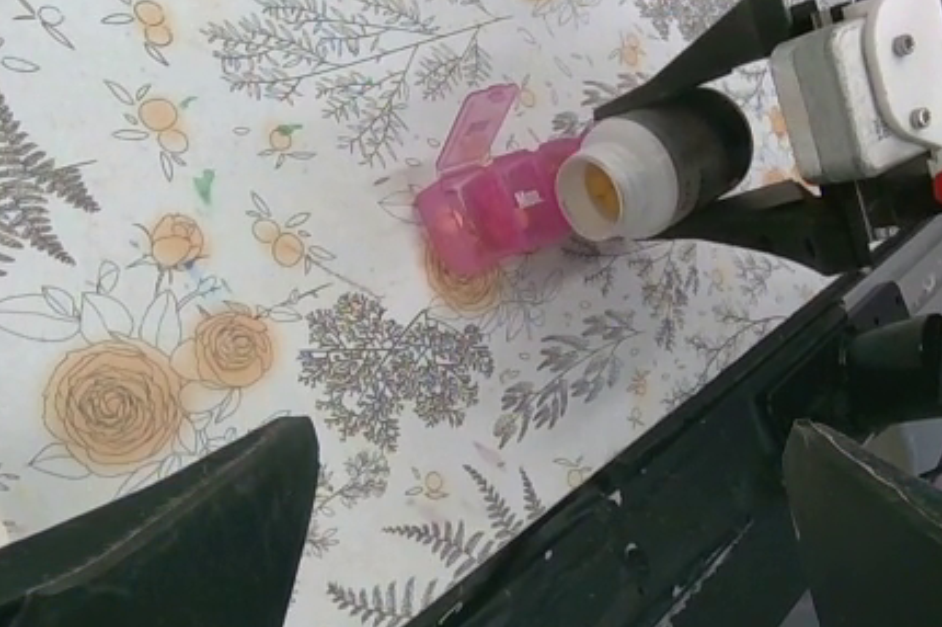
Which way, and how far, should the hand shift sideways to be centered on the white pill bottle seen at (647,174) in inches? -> 1.3 inches to the right.
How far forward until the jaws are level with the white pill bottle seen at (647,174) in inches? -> 7.0 inches.
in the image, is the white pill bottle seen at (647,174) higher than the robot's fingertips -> Yes.
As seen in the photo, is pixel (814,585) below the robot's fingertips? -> Yes.
